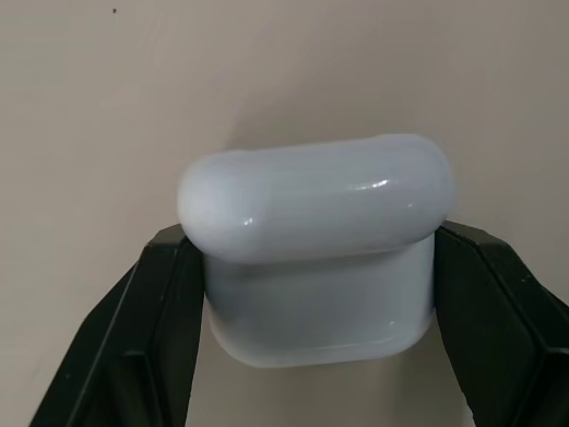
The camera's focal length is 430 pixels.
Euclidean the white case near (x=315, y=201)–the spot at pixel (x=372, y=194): 0.010 m
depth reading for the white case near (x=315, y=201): 0.071 m
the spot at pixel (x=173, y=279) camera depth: 0.070 m
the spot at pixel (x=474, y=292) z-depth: 0.075 m
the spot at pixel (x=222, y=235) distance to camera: 0.072 m
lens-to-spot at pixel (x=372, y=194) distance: 0.072 m
